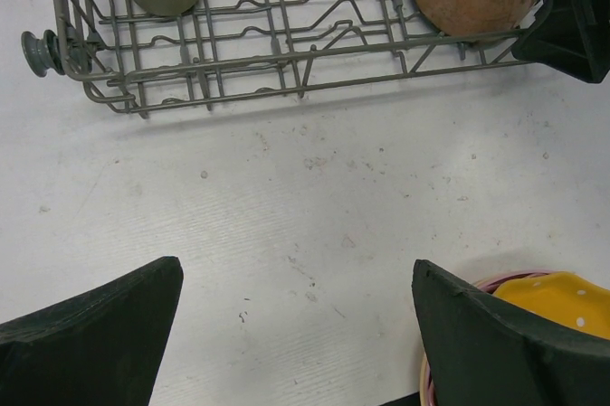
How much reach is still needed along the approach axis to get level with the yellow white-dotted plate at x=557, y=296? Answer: 76 mm
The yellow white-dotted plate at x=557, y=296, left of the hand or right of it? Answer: right
